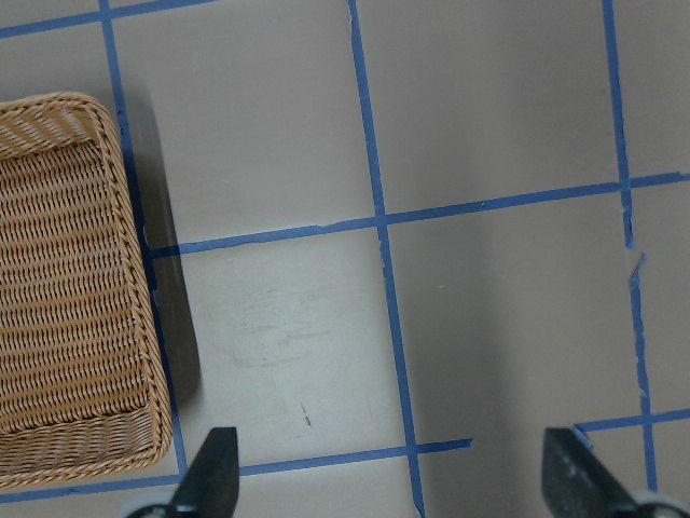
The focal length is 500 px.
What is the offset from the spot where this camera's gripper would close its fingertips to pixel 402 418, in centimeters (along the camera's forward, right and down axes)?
(35.2, 4.3, 10.6)

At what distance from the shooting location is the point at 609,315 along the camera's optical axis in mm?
498

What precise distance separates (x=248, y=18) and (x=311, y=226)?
0.21 m

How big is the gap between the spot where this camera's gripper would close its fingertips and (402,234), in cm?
34.8

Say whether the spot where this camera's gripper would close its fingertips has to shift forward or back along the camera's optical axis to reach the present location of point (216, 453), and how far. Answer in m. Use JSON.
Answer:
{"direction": "back", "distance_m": 0.032}

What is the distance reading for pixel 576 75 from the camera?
479mm

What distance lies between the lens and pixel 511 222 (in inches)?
19.39

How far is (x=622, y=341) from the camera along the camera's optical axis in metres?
0.50

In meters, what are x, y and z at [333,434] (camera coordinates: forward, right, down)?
(0.516, -0.017, 0.182)

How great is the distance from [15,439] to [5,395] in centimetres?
4.6

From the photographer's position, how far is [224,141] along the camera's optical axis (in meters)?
0.49

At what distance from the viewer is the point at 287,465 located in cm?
52.0

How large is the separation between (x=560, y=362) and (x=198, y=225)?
1.277ft

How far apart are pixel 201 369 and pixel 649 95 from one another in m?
0.52

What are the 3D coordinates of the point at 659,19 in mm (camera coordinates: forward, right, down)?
(472, 295, -227)

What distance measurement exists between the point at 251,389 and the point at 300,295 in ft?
0.36

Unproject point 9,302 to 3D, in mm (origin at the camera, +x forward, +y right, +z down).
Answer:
(498, -341, 45)

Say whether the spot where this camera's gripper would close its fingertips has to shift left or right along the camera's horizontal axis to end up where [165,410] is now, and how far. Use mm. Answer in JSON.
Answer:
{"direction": "left", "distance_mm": 180}

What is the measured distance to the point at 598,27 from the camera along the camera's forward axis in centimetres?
47.4

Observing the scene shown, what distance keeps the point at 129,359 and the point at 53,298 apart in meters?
0.10

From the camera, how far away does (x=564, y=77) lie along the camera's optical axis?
47.9cm

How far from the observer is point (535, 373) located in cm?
50.5
